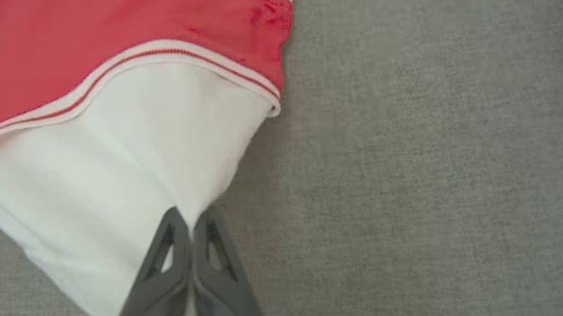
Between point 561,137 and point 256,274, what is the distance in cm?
13.5

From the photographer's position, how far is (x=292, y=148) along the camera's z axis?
0.644ft

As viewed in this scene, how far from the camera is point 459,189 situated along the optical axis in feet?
0.599

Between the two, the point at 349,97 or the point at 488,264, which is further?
the point at 349,97

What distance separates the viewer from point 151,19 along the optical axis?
201mm

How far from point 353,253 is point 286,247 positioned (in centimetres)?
2.8

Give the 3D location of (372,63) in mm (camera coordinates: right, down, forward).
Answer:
(41, -43, 211)

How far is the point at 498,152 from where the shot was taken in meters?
0.187

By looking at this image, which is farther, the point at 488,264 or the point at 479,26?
the point at 479,26

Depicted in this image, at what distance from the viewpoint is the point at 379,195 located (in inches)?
7.25

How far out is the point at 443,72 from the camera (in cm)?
20.5

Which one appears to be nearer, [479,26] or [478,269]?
[478,269]

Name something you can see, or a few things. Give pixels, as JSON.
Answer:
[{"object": "white sleeve", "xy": [103, 184]}]

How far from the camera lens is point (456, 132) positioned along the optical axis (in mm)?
192

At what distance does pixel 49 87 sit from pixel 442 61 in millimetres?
188

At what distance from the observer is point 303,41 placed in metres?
0.221

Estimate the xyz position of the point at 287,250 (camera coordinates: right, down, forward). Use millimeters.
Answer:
(2, 40, 178)

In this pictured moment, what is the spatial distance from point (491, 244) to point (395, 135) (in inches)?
2.26
